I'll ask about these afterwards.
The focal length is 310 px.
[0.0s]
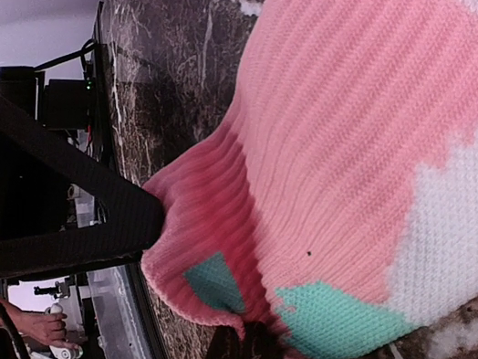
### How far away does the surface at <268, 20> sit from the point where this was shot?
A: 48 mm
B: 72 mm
B

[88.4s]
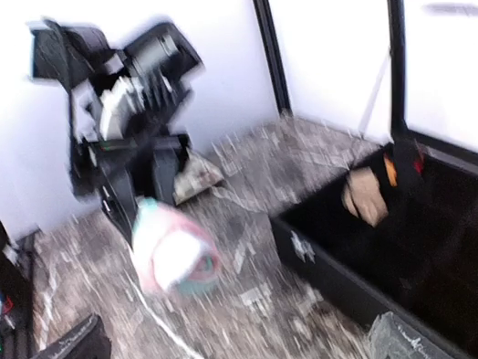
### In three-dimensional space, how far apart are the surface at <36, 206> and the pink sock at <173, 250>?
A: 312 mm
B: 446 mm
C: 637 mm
C

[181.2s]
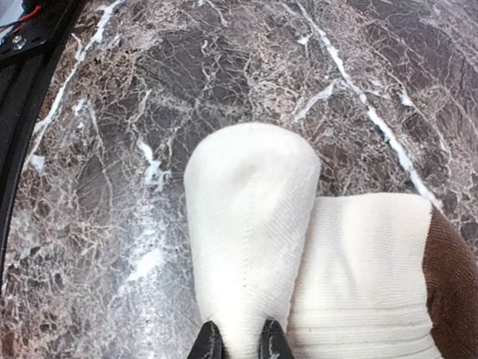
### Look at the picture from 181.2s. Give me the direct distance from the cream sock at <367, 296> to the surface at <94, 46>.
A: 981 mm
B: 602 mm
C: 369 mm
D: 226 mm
D

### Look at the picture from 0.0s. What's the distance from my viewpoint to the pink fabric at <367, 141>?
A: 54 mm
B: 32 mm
A

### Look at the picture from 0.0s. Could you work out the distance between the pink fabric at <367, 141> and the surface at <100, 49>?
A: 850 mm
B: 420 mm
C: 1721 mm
B

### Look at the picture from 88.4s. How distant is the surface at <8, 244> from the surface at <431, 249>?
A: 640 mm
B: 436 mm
A

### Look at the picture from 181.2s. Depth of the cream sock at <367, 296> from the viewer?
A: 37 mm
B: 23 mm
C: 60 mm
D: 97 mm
D

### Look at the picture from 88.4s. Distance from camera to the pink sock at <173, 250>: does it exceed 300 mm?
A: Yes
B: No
B

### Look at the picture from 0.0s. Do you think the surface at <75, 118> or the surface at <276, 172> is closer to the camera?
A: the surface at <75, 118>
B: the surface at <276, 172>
B

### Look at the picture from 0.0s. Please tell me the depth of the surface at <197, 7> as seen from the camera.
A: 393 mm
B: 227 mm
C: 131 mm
C

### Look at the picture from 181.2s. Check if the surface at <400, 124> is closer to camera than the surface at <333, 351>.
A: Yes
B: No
B

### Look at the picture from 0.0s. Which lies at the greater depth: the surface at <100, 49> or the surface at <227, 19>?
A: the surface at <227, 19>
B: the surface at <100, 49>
B

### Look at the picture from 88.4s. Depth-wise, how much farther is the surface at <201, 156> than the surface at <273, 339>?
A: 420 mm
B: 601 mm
A

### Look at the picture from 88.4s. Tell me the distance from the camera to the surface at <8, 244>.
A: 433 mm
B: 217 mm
A

